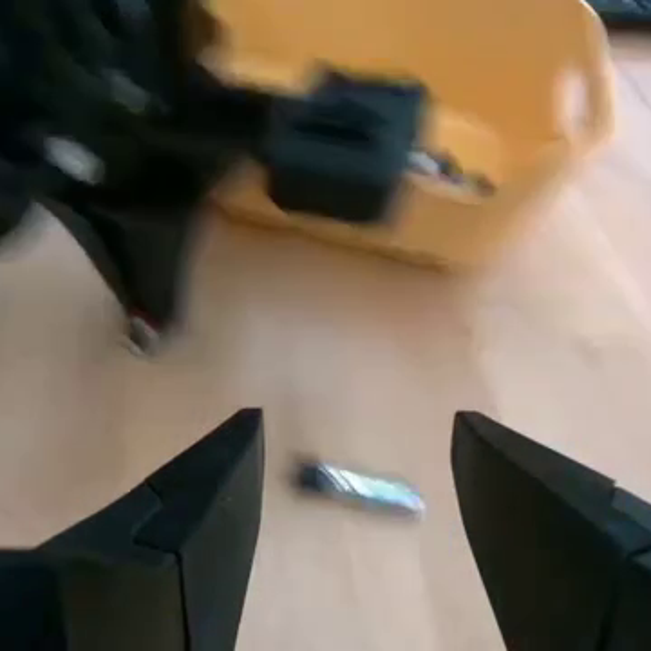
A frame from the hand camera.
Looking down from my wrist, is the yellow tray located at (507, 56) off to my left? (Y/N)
N
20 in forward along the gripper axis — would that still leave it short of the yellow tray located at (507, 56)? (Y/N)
N
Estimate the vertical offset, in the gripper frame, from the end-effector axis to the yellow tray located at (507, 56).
up by 3.2 in
